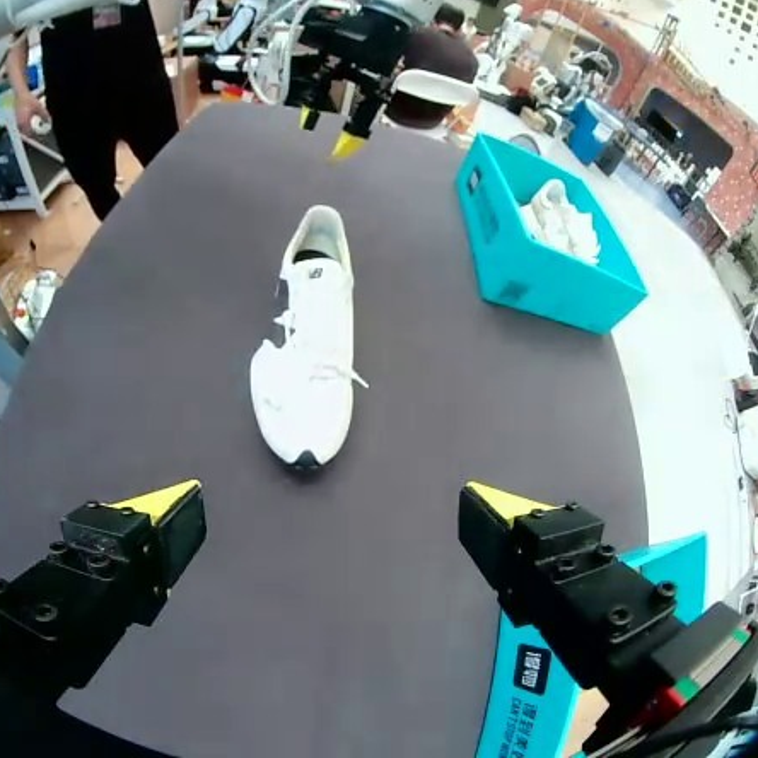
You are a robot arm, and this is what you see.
Of the shoe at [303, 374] or the shoebox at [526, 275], which one would someone be wrong to call the one on the right in this photo?
A: the shoe
B: the shoebox
A
Which half of the photo could be discarded by mistake without losing the shoebox, right or left?
A: right
B: left
B
